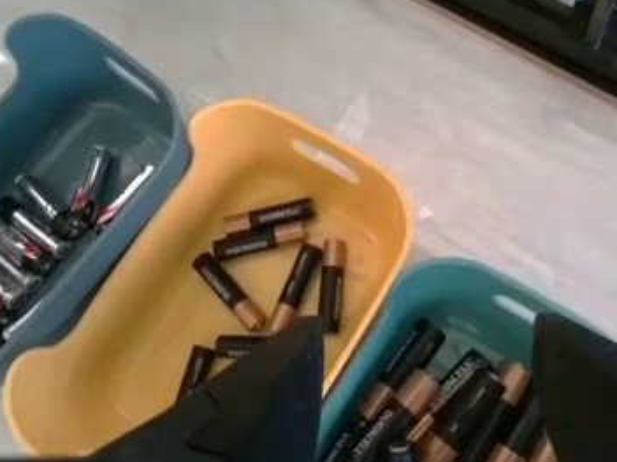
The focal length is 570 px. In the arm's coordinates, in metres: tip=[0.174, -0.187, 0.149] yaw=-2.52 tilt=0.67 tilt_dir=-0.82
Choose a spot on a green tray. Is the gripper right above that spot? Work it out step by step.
Green tray: pixel (431, 429)
Going straight down, the gripper lands at: (434, 391)
Error right in the image ≈ -0.002 m
Error up in the image ≈ -0.015 m
Image right, in the arm's axes = (cos(yaw), sin(yaw)) = (cos(-2.52), sin(-2.52)) = (-0.813, -0.582)
Image up, in the arm's axes = (-sin(yaw), cos(yaw)) = (0.582, -0.813)
Move = error right × image right + error up × image up = -0.002 × (-0.813, -0.582) + (-0.015) × (0.582, -0.813) = (-0.007, 0.013) m
Goal = tip + move = (0.174, -0.187) + (-0.007, 0.013) = (0.167, -0.174) m
Length of the move = √((-0.007)² + 0.013²) = 0.015 m
Lined up (within 0.02 m)? 0.015 < 0.02, so yes
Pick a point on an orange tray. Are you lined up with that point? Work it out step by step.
Orange tray: pixel (264, 271)
Going straight down, the gripper lands at: (434, 391)
Error right in the image ≈ -0.078 m
Error up in the image ≈ 0.056 m
Image right, in the arm's axes = (cos(yaw), sin(yaw)) = (cos(-2.52), sin(-2.52)) = (-0.813, -0.582)
Image up, in the arm's axes = (-sin(yaw), cos(yaw)) = (0.582, -0.813)
Move = error right × image right + error up × image up = -0.078 × (-0.813, -0.582) + 0.056 × (0.582, -0.813) = (0.096, 0.000) m
Goal = tip + move = (0.174, -0.187) + (0.096, 0.000) = (0.270, -0.187) m
Length of the move = √(0.096² + 0.000²) = 0.096 m
Lined up (within 0.02 m)? 0.096 ≥ 0.02, so no
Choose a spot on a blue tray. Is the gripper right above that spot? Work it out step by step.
Blue tray: pixel (11, 243)
Going straight down, the gripper lands at: (434, 391)
Error right in the image ≈ -0.202 m
Error up in the image ≈ 0.070 m
Image right, in the arm's axes = (cos(yaw), sin(yaw)) = (cos(-2.52), sin(-2.52)) = (-0.813, -0.582)
Image up, in the arm's axes = (-sin(yaw), cos(yaw)) = (0.582, -0.813)
Move = error right × image right + error up × image up = -0.202 × (-0.813, -0.582) + 0.070 × (0.582, -0.813) = (0.205, 0.061) m
Goal = tip + move = (0.174, -0.187) + (0.205, 0.061) = (0.379, -0.126) m
Length of the move = √(0.205² + 0.061²) = 0.214 m
Lined up (within 0.02 m)? 0.214 ≥ 0.02, so no
